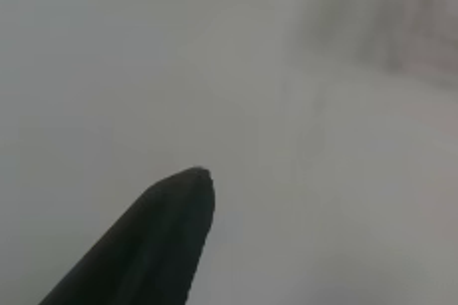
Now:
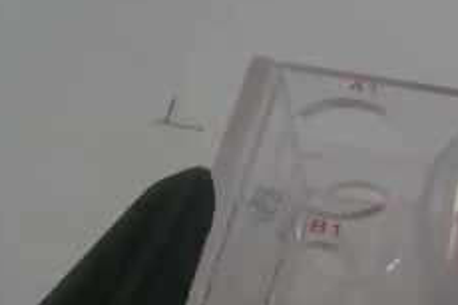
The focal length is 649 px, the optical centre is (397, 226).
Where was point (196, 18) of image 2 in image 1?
out of view
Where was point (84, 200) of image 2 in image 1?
out of view
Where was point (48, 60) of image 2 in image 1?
out of view
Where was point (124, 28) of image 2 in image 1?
out of view
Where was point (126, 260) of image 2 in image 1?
on the gripper
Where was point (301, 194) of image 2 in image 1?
out of view
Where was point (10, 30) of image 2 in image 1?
out of view
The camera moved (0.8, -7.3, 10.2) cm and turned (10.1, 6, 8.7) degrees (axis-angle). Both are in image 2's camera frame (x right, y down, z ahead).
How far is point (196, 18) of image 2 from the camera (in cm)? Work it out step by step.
Same point in image 1: out of view, so can't triangulate
Estimated depth ≈ 25.1 cm
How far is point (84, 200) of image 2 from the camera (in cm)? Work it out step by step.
Same point in image 1: out of view, so can't triangulate
Estimated depth ≈ 21.4 cm
